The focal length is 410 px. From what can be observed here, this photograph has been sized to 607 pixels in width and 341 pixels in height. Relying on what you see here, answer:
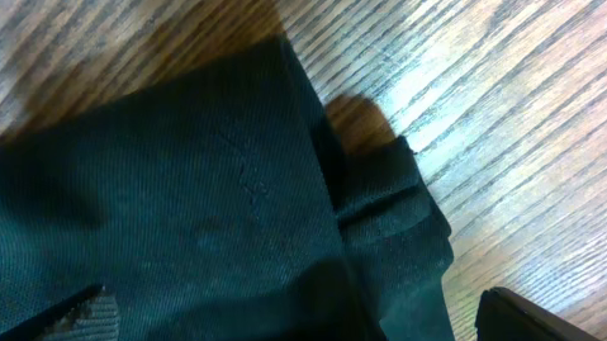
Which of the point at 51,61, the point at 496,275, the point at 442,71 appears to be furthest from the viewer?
the point at 496,275

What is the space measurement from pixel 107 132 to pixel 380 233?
8.4 centimetres

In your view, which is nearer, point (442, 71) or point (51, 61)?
point (51, 61)

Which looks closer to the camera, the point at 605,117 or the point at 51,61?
the point at 51,61

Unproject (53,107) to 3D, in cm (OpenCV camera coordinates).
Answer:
(-6.5, -1.6, 10.5)

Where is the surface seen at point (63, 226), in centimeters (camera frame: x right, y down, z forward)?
(-6.5, 1.5, 11.1)

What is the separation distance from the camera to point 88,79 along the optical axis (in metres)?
0.103

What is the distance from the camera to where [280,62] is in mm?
97

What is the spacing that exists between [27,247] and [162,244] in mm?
37

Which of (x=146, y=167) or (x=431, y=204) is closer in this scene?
(x=146, y=167)

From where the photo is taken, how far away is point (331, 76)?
114 millimetres

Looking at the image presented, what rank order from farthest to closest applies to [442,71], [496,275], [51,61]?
[496,275]
[442,71]
[51,61]

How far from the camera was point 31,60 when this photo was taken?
98 mm

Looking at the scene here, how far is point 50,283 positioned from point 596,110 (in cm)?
18.2

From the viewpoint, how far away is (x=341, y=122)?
122mm

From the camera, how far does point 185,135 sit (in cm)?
10.2

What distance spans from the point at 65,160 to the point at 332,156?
2.84 inches

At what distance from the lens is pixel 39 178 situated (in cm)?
10.6

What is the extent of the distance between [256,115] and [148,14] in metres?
0.036

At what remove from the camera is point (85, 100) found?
0.345ft

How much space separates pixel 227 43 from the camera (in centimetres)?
10.4

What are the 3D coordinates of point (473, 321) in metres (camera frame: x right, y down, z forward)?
(0.076, 0.068, 0.187)

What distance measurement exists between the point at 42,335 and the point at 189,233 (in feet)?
0.164
